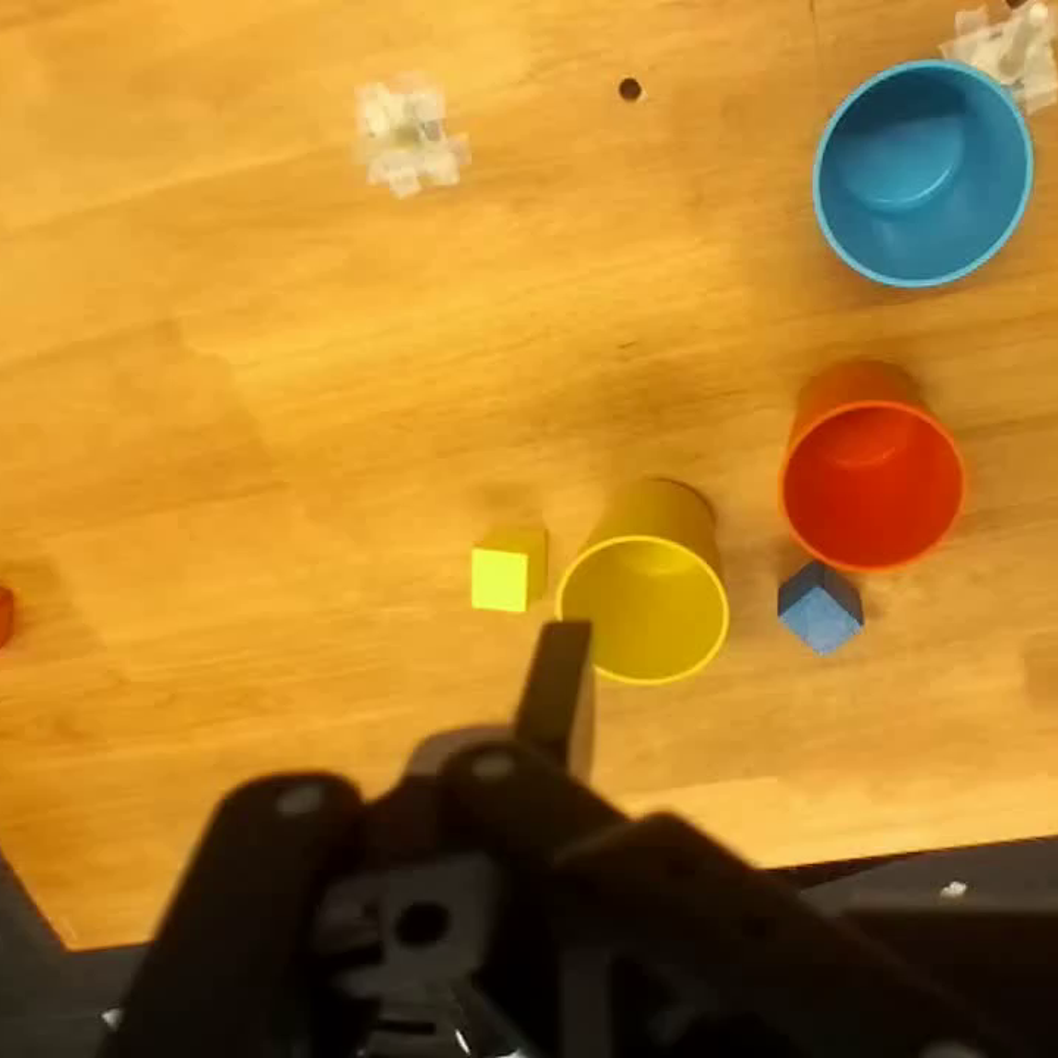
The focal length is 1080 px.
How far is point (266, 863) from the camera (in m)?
0.098
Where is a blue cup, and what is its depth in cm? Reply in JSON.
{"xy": [920, 174], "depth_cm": 46.0}
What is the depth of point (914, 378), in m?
0.507
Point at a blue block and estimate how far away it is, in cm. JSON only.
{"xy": [822, 607], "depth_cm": 53.4}
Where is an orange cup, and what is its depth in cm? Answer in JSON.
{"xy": [875, 487], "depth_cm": 50.6}
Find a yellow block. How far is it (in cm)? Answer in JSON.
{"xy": [507, 570], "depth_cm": 53.6}
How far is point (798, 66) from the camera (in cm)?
44.9
